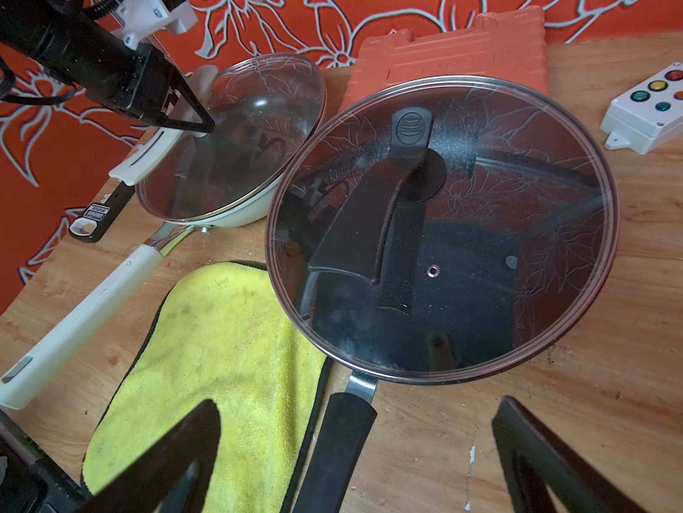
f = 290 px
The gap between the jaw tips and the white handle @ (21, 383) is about 34cm.
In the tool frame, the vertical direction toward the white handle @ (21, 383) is down.
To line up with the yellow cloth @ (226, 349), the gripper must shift left.
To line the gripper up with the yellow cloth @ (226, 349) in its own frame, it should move 17cm left and 17cm down.
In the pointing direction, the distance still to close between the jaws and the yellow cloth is 20cm.
